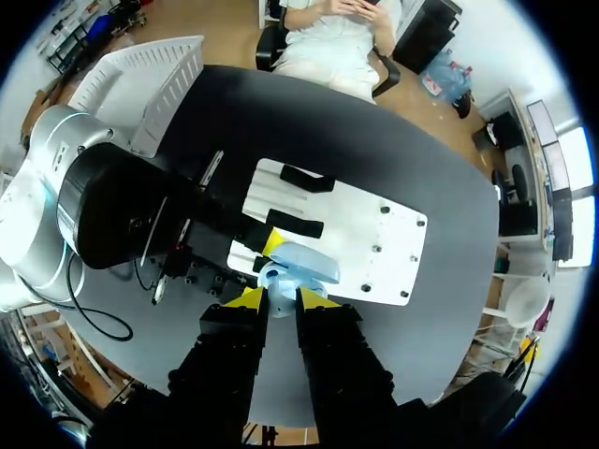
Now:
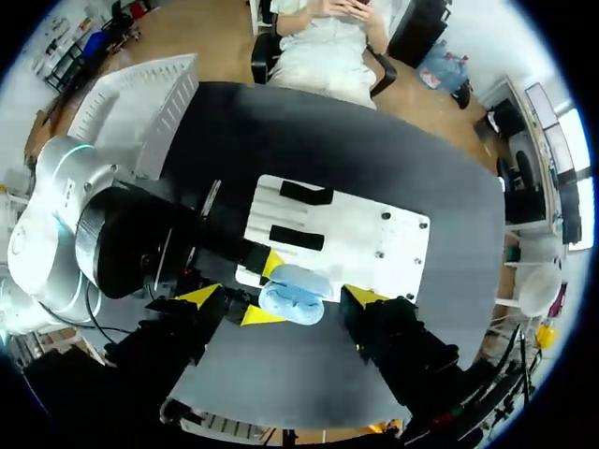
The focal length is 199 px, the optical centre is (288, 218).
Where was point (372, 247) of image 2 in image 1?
[370, 240]
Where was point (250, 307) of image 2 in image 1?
[246, 289]
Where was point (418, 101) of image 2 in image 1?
[418, 106]
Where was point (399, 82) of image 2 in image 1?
[401, 85]
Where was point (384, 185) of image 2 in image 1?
[383, 180]
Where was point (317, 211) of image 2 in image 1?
[317, 199]
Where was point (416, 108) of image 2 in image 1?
[416, 113]
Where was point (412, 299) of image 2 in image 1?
[406, 297]
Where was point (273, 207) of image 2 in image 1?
[272, 191]
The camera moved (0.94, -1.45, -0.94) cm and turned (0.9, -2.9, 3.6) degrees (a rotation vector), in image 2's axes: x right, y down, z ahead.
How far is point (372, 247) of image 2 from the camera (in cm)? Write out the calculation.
Match in image 1: (370, 240)
Lens distortion: too large to triangulate
Estimated depth ~ 27.6 cm
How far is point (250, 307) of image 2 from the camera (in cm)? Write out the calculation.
Match in image 1: (246, 289)
Lens distortion: too large to triangulate
Estimated depth ~ 14.0 cm
